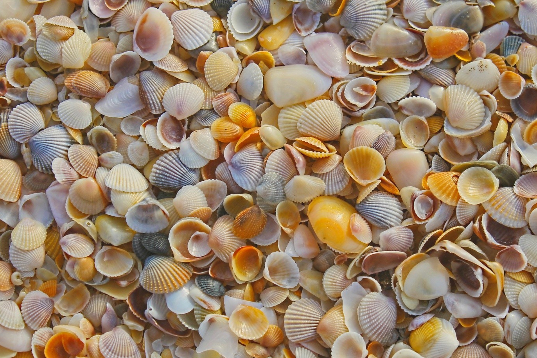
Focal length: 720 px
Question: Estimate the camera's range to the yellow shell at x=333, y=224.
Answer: 31.2 cm or so.

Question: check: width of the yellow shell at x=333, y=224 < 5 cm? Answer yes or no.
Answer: Yes.

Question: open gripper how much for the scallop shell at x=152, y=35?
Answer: Around 1.8 cm, I'd say.

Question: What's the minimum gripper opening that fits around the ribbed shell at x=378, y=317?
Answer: Approximately 1.6 cm.

